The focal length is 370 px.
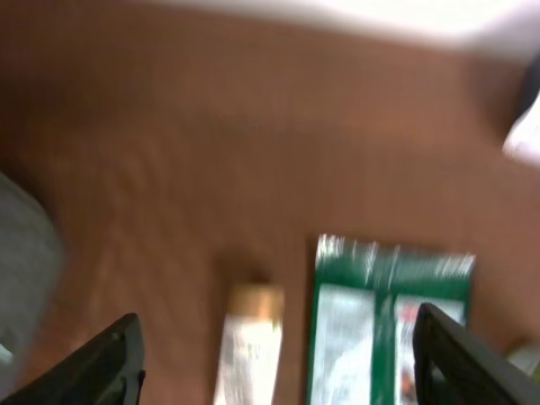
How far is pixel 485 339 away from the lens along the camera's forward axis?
0.334 m

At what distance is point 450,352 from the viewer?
0.231 ft

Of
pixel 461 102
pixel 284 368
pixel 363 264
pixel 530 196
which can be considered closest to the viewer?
pixel 284 368

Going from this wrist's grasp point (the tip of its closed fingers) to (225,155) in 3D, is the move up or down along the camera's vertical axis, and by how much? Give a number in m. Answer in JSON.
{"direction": "up", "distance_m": 0.084}

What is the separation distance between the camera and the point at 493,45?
0.435 m

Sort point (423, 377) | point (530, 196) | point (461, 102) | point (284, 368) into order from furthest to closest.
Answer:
point (461, 102)
point (530, 196)
point (284, 368)
point (423, 377)

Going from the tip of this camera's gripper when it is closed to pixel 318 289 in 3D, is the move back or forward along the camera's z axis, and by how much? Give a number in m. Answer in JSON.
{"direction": "forward", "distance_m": 0.243}

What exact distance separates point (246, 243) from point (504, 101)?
0.332m

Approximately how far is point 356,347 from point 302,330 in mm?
50

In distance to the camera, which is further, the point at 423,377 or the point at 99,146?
the point at 99,146

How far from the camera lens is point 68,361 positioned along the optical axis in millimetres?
69

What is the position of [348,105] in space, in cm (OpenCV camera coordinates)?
(8.8, -10.9, 41.1)

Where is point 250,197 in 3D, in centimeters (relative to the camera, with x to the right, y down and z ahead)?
(-2.0, -0.5, 37.7)

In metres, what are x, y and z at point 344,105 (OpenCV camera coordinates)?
(0.084, -0.109, 0.411)

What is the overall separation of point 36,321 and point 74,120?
0.213 metres

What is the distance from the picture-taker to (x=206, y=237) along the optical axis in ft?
1.192

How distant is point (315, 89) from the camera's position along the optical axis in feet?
1.368

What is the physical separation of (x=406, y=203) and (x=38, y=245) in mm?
347

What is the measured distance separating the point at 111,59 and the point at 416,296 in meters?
0.423

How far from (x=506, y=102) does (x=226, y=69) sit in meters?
0.322

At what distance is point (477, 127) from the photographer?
40.2cm

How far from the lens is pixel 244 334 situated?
0.294 meters

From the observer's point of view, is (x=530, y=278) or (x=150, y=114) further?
(x=150, y=114)

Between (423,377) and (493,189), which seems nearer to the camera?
(423,377)

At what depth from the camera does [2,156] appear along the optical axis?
39.0 cm

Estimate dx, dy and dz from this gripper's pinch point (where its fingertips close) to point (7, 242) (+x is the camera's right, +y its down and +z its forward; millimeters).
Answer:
(-192, -5, 170)

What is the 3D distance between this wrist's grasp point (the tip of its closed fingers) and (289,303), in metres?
0.257
